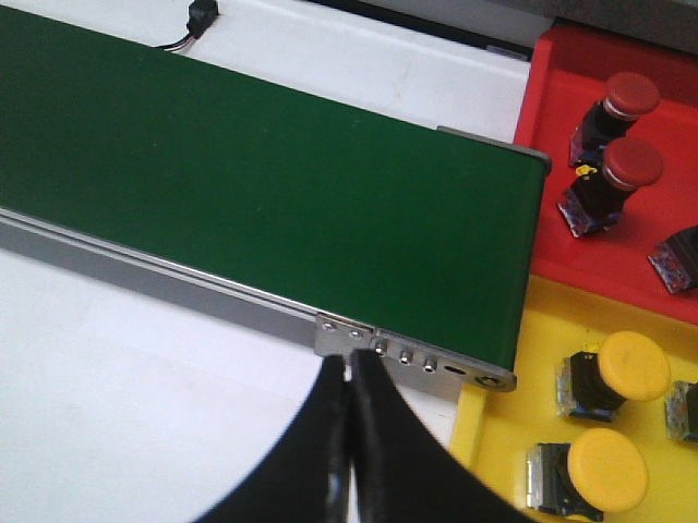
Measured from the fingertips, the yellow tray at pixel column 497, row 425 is 26 centimetres away.
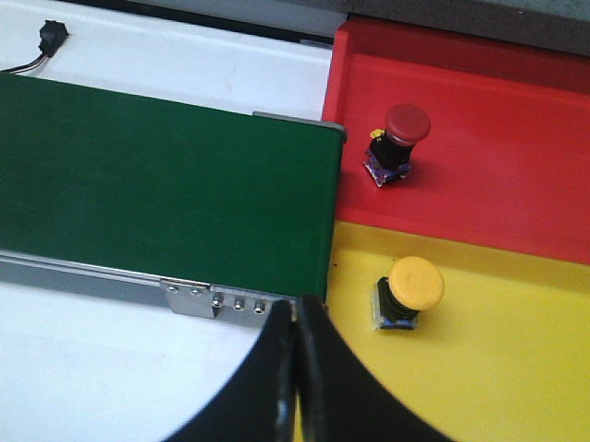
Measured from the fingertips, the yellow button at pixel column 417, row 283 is 21 centimetres away.
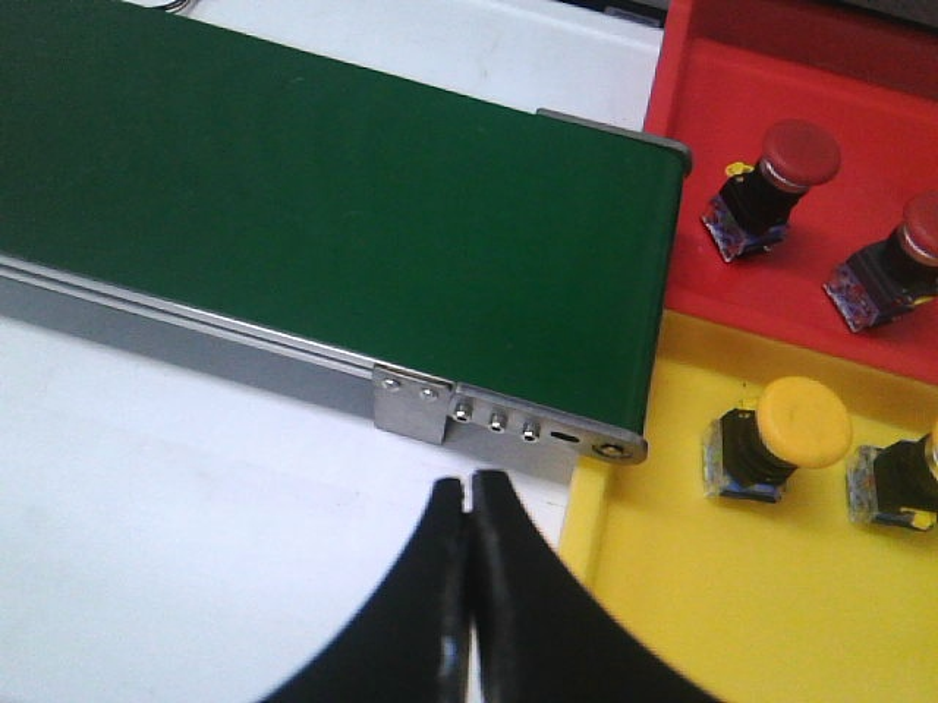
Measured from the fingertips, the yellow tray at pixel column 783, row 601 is 26 centimetres away.
